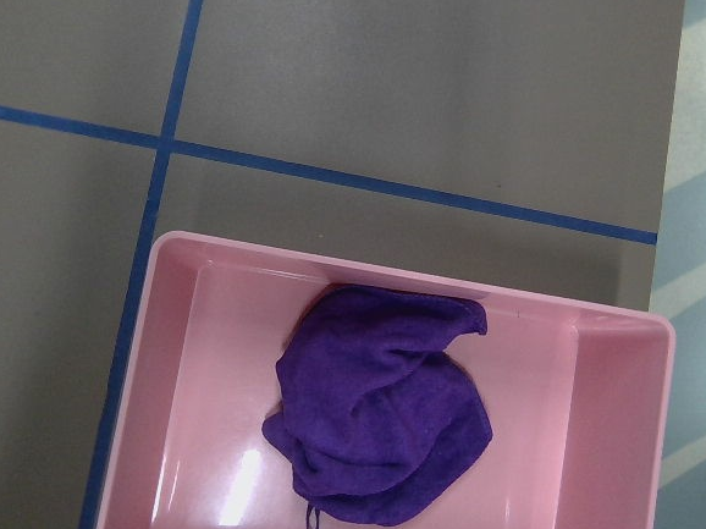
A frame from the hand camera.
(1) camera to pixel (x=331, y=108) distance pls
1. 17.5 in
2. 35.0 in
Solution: 1
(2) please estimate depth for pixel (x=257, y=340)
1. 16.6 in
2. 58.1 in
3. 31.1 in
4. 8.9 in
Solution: 1
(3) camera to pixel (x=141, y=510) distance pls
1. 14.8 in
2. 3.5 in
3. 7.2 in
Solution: 1
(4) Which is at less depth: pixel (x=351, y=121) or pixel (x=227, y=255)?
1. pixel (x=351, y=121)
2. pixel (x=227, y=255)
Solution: 2
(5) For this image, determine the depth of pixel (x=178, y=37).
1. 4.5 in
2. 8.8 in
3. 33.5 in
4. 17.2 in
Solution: 4
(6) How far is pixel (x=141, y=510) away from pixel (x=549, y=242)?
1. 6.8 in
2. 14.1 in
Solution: 2
